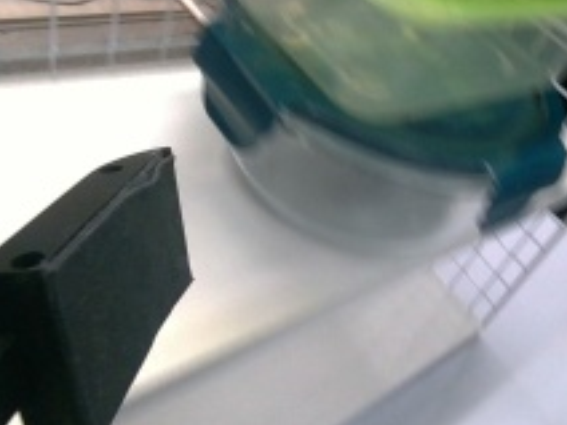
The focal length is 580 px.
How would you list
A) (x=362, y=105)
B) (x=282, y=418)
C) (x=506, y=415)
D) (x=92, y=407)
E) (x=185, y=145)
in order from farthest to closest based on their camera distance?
(x=506, y=415), (x=282, y=418), (x=185, y=145), (x=362, y=105), (x=92, y=407)

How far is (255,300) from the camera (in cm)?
21.0

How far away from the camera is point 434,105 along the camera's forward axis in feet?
0.625

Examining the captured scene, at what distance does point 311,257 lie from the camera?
0.757ft

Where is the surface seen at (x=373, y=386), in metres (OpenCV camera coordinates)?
(0.066, 0.126, 0.417)

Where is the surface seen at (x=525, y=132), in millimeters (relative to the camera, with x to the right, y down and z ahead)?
(89, -30, 203)

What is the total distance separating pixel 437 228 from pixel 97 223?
173 millimetres

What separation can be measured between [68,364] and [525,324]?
50.6 centimetres

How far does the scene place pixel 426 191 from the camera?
0.197 metres

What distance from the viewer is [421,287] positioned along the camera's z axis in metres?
0.490

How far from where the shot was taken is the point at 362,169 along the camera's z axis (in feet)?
0.642

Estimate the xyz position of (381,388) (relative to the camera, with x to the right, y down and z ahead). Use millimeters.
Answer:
(71, 128, 418)

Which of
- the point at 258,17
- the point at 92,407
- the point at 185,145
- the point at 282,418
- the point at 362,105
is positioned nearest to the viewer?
the point at 92,407

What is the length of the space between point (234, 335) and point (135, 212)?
0.383 feet

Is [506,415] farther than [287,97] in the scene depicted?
Yes

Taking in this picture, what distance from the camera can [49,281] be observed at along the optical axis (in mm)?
71

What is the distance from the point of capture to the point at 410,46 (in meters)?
0.166

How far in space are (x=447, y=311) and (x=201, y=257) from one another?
316mm

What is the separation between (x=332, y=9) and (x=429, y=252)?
0.370 feet

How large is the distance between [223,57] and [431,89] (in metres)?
0.071

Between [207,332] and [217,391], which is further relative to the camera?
[217,391]

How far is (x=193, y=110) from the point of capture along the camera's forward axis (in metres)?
0.278

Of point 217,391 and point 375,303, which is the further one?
point 375,303
